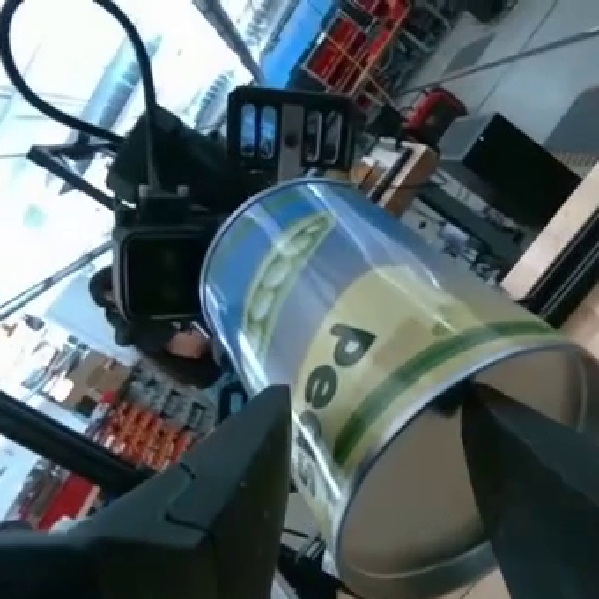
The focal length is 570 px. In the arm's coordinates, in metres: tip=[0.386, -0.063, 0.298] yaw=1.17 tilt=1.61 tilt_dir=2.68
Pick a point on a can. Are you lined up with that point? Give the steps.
Can: pixel (353, 317)
Where the gripper would land if lowered vertically: (420, 428)
Error right in the picture: about 0.007 m, after correcting for the viewing angle (in raw pixels, the point is left of the landing spot)
Error up in the picture: about 0.014 m
Picture right, in the arm's axes = (cos(yaw), sin(yaw)) = (cos(1.17), sin(1.17)) = (0.390, 0.921)
Picture up, in the arm's axes = (-sin(yaw), cos(yaw)) = (-0.921, 0.390)
Move = error right * picture right + error up * picture up = 0.007 * (0.390, 0.921) + 0.014 * (-0.921, 0.390) = (-0.010, 0.012) m
Goal = tip + move = (0.386, -0.063) + (-0.010, 0.012) = (0.376, -0.051) m
Distance to move = sqrt((-0.010)^2 + 0.012^2) = 0.016 m
Lined up (within 0.02 m)? 0.016 < 0.02, so yes
